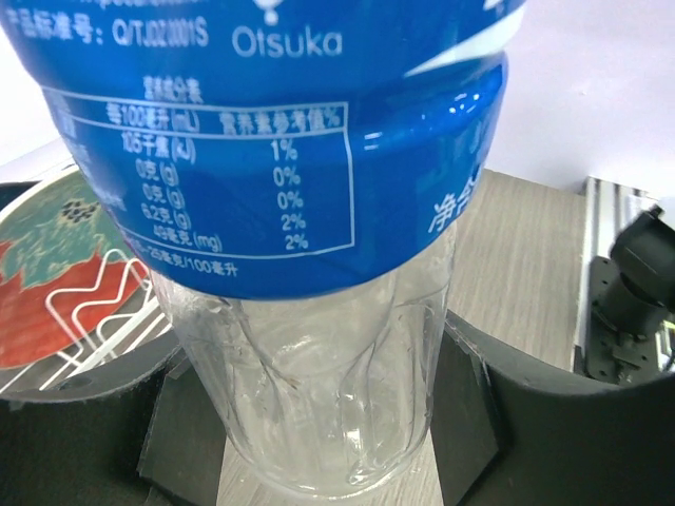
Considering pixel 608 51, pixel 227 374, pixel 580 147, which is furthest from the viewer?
pixel 580 147

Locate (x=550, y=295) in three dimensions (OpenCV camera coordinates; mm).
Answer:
(262, 50, 510)

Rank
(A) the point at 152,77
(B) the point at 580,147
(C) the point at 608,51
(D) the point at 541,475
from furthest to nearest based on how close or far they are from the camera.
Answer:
(B) the point at 580,147 → (C) the point at 608,51 → (D) the point at 541,475 → (A) the point at 152,77

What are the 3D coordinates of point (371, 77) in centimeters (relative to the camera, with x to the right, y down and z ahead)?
(0.4, -2.0, 4.7)

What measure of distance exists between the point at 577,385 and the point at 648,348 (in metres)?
0.486

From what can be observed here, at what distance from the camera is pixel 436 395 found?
4.71 inches

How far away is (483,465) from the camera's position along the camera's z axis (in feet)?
0.278

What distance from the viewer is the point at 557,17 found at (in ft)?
1.865

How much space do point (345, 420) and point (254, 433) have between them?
2.2cm

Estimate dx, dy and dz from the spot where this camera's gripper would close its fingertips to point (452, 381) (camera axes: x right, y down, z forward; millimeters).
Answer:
(33, 14, -44)

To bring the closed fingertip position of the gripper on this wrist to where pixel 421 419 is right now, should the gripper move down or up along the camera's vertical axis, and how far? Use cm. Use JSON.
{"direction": "down", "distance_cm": 2.7}

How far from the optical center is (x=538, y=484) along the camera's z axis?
2.64 inches

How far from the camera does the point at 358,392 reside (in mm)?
92

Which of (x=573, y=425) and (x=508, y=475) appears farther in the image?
(x=508, y=475)

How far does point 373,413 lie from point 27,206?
0.292 meters

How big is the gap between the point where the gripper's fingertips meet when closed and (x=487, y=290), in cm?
41.0

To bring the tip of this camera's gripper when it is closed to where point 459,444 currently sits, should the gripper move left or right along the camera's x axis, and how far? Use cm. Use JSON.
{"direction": "right", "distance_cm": 3.3}

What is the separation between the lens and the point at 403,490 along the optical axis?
13.69 inches

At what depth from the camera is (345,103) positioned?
47 millimetres

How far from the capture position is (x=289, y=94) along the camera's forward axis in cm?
4.6

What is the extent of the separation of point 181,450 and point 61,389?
1.21 inches

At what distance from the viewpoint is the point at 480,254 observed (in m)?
0.556

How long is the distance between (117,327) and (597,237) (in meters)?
0.634

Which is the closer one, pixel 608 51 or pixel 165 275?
pixel 165 275

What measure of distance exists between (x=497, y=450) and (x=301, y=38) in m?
0.076

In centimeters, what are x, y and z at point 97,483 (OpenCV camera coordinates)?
(-3.6, 3.4, 6.2)

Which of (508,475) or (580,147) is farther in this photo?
(580,147)
